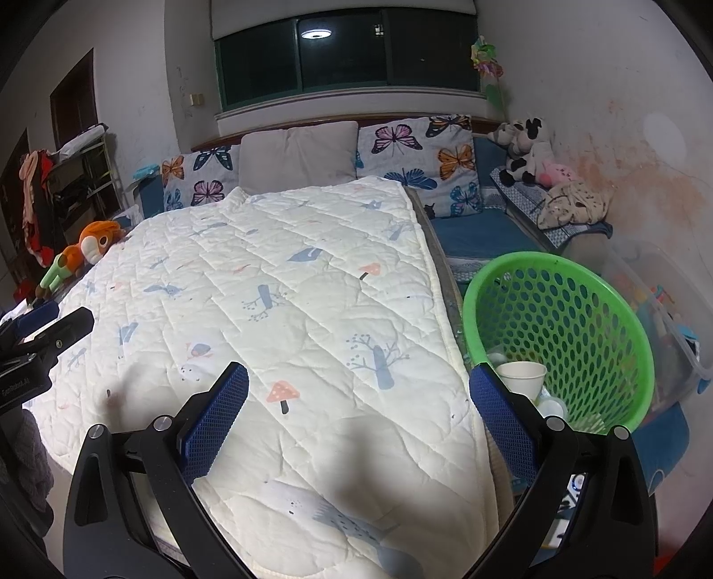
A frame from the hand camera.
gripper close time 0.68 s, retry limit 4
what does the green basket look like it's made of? It looks like molded plastic.
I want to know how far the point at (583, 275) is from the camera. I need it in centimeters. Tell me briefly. Approximately 29.3 centimetres.
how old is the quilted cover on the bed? can't tell from a photo
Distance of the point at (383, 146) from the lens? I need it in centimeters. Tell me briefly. 109.0 centimetres, roughly.
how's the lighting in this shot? dim indoor light, a bit flat
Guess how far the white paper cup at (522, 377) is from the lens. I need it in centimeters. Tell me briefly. That's 29.7 centimetres.
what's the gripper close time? The gripper close time is 0.68 s.
